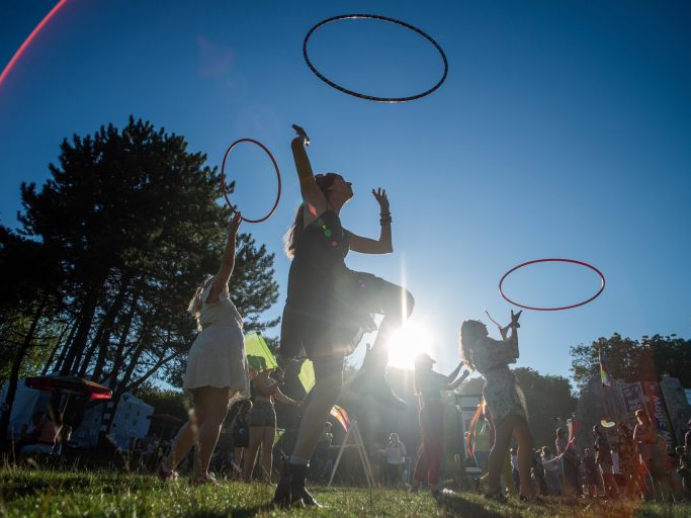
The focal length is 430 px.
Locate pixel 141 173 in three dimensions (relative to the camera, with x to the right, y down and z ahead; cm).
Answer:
(-988, -413, 2045)

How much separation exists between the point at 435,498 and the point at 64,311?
845 inches

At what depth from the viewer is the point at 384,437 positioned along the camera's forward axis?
95.3 feet

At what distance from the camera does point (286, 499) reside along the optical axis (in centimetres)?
271

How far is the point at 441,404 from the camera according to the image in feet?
24.2

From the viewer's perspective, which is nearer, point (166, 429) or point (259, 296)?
point (259, 296)

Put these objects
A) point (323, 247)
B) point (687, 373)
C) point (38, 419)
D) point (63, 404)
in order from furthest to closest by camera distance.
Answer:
point (687, 373) > point (63, 404) > point (38, 419) > point (323, 247)

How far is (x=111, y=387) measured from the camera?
23582 millimetres

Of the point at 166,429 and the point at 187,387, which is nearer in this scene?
the point at 187,387

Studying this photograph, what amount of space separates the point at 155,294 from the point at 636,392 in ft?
80.6

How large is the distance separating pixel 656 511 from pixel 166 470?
15.2 ft

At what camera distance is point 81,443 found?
24.2 m

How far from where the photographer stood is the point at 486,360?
5607 millimetres

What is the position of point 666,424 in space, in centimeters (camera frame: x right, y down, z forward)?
(1516, 783, 2073)

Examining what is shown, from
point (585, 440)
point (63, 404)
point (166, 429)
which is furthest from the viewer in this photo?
point (166, 429)

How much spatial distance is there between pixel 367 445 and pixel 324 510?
69.9 feet

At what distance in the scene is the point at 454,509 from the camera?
3.59 metres

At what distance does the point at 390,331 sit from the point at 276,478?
24.4 ft

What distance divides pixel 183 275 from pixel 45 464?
1456 cm

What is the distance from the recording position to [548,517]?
328 centimetres

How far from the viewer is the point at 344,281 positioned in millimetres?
3306

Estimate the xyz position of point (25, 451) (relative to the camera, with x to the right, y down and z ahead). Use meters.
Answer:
(-7.54, 4.54, 9.90)

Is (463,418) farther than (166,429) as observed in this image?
No
